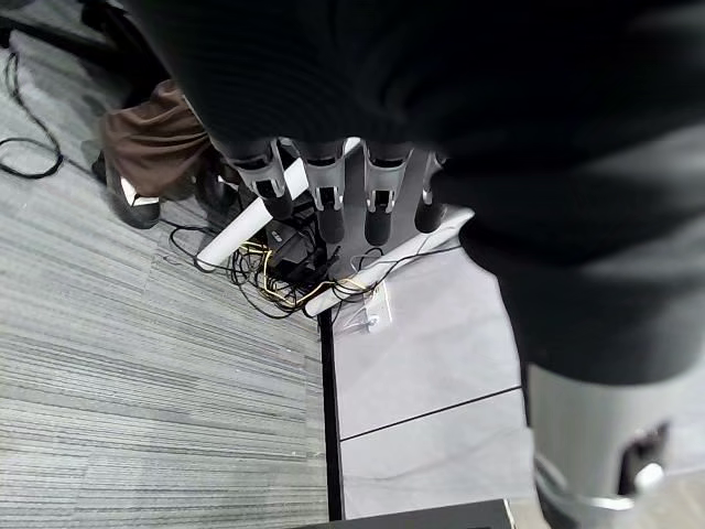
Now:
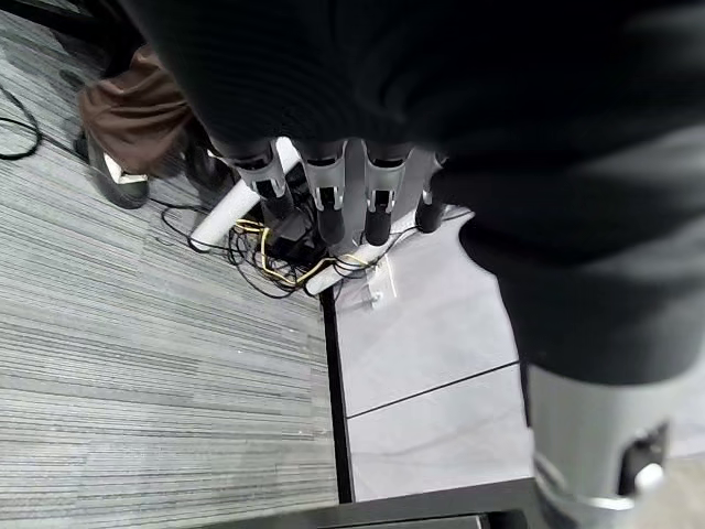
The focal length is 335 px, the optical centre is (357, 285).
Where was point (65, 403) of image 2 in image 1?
[68, 416]
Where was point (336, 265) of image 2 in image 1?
[335, 288]
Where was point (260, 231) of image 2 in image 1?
[263, 253]
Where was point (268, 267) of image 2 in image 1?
[269, 288]
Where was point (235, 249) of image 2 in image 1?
[238, 270]
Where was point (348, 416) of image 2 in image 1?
[341, 438]
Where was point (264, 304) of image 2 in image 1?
[264, 324]
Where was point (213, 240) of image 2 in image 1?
[217, 261]
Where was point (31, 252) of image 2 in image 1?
[44, 268]
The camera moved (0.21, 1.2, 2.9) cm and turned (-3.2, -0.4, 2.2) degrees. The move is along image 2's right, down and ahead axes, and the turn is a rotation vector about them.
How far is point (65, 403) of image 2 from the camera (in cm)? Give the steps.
In image 1: (68, 416)
Lens distortion: small
Without the rotation = (68, 416) rotated by (3.2, 0.4, -2.2) degrees = (83, 405)
Parallax in x = 83 - 65 = 18 px
Pixels from centre = 83 - 357 = -274 px
Depth = (focal length * move right - pixels from centre * move ahead) / parallax = (335 * 0.21 - (-274) * 2.9) / 18 = (70.35 - (-794.6)) / 18 = 864.95 / 18 = 48.1 cm
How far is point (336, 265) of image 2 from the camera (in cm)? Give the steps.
In image 1: (335, 288)
Lens distortion: small
Without the rotation = (335, 288) rotated by (3.2, 0.4, -2.2) degrees = (337, 270)
Parallax in y = 270 - 265 = 5 px, too small to triangulate
Depth: about 90.3 cm
